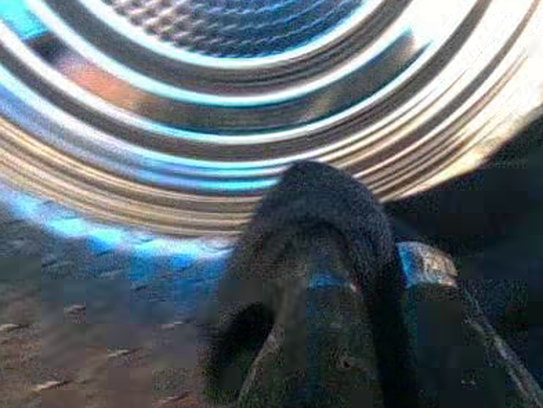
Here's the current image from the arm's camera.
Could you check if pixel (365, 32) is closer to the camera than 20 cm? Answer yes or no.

No.

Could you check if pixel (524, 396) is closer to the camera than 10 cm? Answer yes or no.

Yes.

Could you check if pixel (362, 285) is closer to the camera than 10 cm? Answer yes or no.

Yes.

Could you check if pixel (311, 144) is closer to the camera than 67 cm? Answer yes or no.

Yes.

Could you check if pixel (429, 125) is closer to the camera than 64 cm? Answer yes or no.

Yes.

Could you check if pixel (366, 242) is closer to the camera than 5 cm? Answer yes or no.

No.

